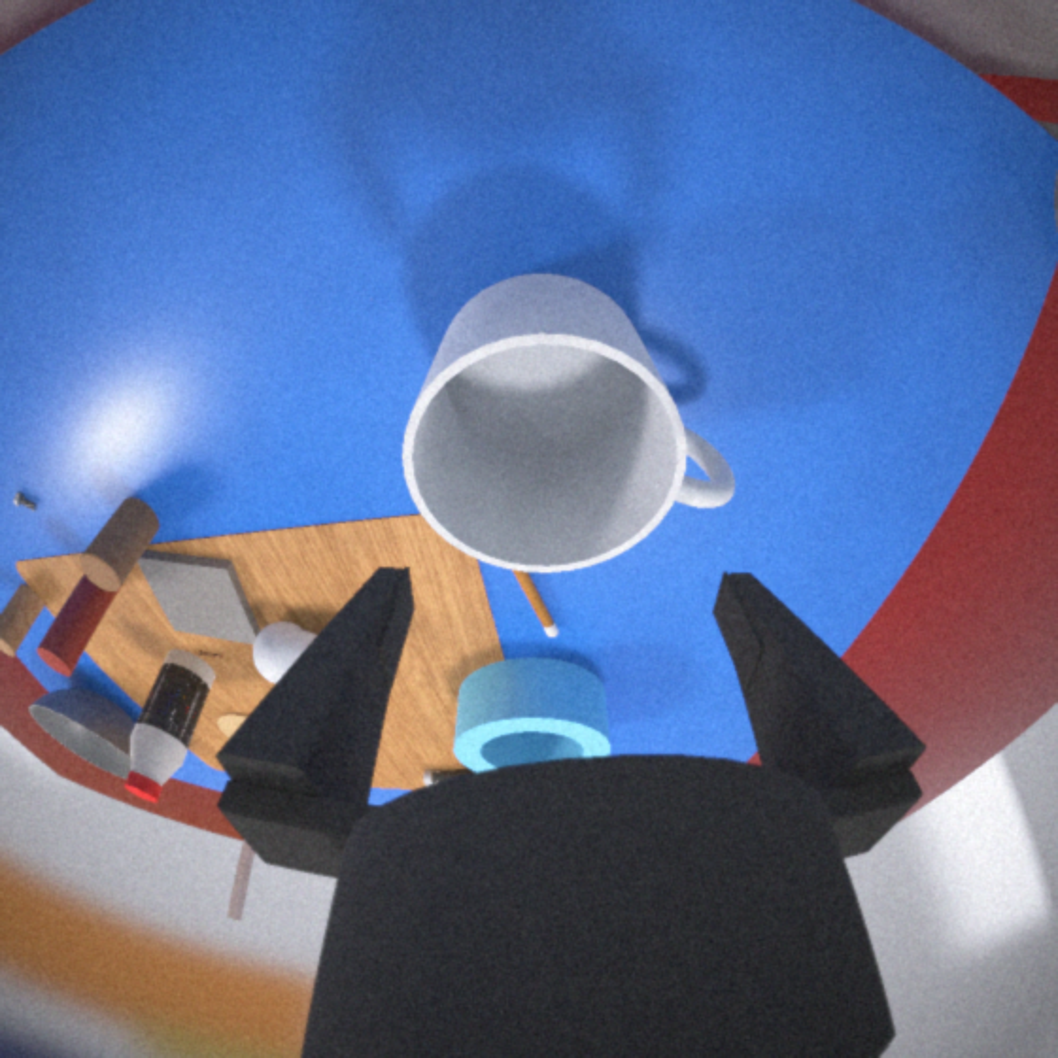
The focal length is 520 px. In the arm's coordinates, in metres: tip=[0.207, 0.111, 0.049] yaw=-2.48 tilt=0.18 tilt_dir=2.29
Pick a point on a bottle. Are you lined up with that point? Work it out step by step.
Bottle: at (167, 722)
Going straight down, the gripper lands at: (552, 387)
Error right in the picture ≈ -0.291 m
Error up in the picture ≈ -0.232 m
Picture right, in the arm's axes = (cos(yaw), sin(yaw)) = (cos(-2.48), sin(-2.48)) = (-0.789, -0.614)
Picture up, in the arm's axes = (-sin(yaw), cos(yaw)) = (0.614, -0.789)
Move = error right × picture right + error up × picture up = -0.291 × (-0.789, -0.614) + (-0.232) × (0.614, -0.789) = (0.087, 0.362) m
Goal = tip + move = (0.207, 0.111) + (0.087, 0.362) = (0.294, 0.473) m
Distance to move = √(0.087² + 0.362²) = 0.372 m
Lined up (within 0.02 m)? 0.372 ≥ 0.02, so no
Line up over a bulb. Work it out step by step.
Bulb: at (278, 648)
Going straight down, the gripper lands at: (552, 387)
Error right in the picture ≈ -0.169 m
Error up in the picture ≈ -0.162 m
Picture right, in the arm's axes = (cos(yaw), sin(yaw)) = (cos(-2.48), sin(-2.48)) = (-0.789, -0.614)
Picture up, in the arm's axes = (-sin(yaw), cos(yaw)) = (0.614, -0.789)
Move = error right × picture right + error up × picture up = -0.169 × (-0.789, -0.614) + (-0.162) × (0.614, -0.789) = (0.034, 0.232) m
Goal = tip + move = (0.207, 0.111) + (0.034, 0.232) = (0.241, 0.343) m
Distance to move = √(0.034² + 0.232²) = 0.234 m
Already lined up (within 0.02 m)? 0.234 ≥ 0.02, so no
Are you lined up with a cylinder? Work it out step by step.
Cylinder: at (119, 545)
Going straight down, the gripper lands at: (552, 387)
Error right in the picture ≈ -0.248 m
Error up in the picture ≈ -0.069 m
Picture right, in the arm's axes = (cos(yaw), sin(yaw)) = (cos(-2.48), sin(-2.48)) = (-0.789, -0.614)
Picture up, in the arm's axes = (-sin(yaw), cos(yaw)) = (0.614, -0.789)
Move = error right × picture right + error up × picture up = -0.248 × (-0.789, -0.614) + (-0.069) × (0.614, -0.789) = (0.153, 0.207) m
Goal = tip + move = (0.207, 0.111) + (0.153, 0.207) = (0.360, 0.318) m
Distance to move = √(0.153² + 0.207²) = 0.257 m
Lined up (within 0.02 m)? 0.257 ≥ 0.02, so no
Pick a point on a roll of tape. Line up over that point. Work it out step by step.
Roll of tape: at (529, 707)
Going straight down, the gripper lands at: (552, 387)
Error right in the picture ≈ -0.006 m
Error up in the picture ≈ -0.202 m
Picture right, in the arm's axes = (cos(yaw), sin(yaw)) = (cos(-2.48), sin(-2.48)) = (-0.789, -0.614)
Picture up, in the arm's axes = (-sin(yaw), cos(yaw)) = (0.614, -0.789)
Move = error right × picture right + error up × picture up = -0.006 × (-0.789, -0.614) + (-0.202) × (0.614, -0.789) = (-0.119, 0.163) m
Goal = tip + move = (0.207, 0.111) + (-0.119, 0.163) = (0.088, 0.274) m
Distance to move = √((-0.119)² + 0.163²) = 0.202 m
Already lined up (within 0.02 m)? 0.202 ≥ 0.02, so no
